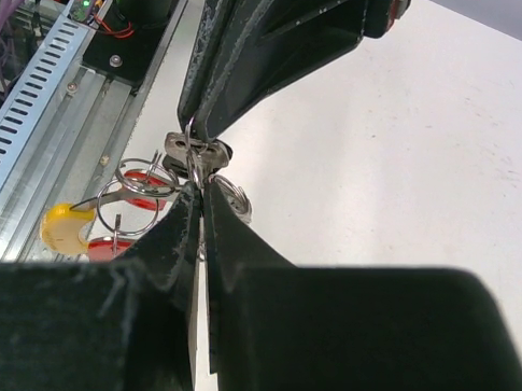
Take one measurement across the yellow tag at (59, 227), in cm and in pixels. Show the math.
True span ≈ 1.6 cm
Endpoints: (41, 223), (79, 232)
Span in the image = √((79 - 41)² + (232 - 223)²) = 39 px
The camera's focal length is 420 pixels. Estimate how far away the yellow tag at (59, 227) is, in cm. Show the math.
Distance from the camera = focal length · true span / span in the image = 420 · 1.6 / 39 = 17.2 cm
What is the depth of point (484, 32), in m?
0.656
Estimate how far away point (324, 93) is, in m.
0.521
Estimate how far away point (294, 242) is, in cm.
42.8
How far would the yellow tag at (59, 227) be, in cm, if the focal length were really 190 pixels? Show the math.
Distance from the camera = focal length · true span / span in the image = 190 · 1.6 / 39 = 7.8 cm
